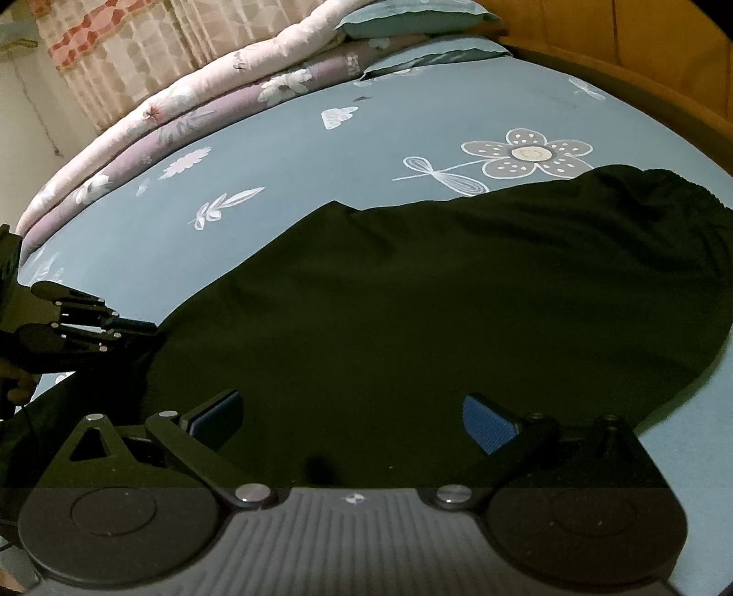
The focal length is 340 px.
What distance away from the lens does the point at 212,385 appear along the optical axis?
0.747ft

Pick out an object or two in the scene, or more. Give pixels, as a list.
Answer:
- teal pillow (412,18)

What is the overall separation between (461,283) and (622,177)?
16.3 cm

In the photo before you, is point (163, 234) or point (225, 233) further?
point (163, 234)

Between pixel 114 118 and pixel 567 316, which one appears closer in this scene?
pixel 567 316

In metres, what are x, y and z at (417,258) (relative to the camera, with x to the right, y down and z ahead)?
(0.044, -0.041, 0.239)

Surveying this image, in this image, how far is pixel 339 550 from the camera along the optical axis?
0.044 m

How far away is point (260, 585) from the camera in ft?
0.117

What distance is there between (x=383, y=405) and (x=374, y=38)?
38.94 inches

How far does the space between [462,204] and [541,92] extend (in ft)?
1.442

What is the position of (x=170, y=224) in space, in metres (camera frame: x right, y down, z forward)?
(-0.287, -0.142, 0.463)

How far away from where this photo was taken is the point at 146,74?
5.394 ft

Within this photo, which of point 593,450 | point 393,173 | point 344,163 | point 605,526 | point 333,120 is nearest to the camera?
point 605,526

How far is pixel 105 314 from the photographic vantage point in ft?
0.876

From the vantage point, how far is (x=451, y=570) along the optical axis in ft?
0.127

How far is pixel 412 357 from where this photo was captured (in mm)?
197

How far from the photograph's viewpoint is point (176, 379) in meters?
0.241

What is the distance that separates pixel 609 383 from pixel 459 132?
0.384 m
